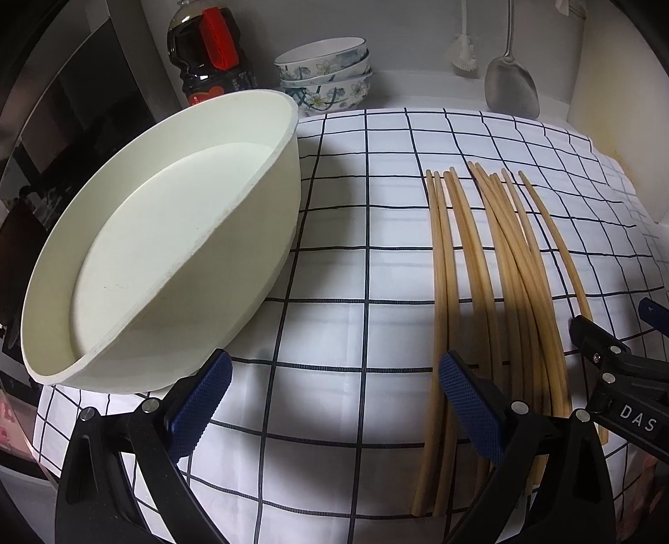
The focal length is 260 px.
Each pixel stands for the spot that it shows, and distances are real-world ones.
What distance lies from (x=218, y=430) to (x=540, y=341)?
0.622 feet

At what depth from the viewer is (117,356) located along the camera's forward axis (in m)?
0.07

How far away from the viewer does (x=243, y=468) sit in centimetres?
10.0

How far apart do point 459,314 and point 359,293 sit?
0.193 ft

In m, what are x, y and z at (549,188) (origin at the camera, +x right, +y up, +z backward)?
(0.212, 0.085, -0.181)

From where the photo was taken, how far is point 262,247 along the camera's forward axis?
115 mm

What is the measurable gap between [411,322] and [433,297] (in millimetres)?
21

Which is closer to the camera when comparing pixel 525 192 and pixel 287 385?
pixel 287 385

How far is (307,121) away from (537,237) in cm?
27.3

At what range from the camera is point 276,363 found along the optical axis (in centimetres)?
13.1

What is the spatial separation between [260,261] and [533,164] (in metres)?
0.28

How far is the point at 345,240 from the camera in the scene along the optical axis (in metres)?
0.17

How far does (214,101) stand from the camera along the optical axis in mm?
207

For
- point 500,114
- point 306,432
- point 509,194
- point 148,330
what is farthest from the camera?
point 500,114

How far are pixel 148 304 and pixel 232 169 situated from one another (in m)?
0.18

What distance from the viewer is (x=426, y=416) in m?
0.11

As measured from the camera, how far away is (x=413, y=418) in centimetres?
10.7

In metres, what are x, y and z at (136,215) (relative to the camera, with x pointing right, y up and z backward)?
(-0.202, 0.059, -0.206)

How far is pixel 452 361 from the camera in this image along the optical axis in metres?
0.10

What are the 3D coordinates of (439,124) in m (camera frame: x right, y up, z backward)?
(0.114, 0.162, -0.236)

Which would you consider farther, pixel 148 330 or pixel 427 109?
pixel 427 109

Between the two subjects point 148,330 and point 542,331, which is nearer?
point 148,330

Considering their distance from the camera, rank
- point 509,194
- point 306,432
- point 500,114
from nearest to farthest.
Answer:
point 306,432 → point 509,194 → point 500,114
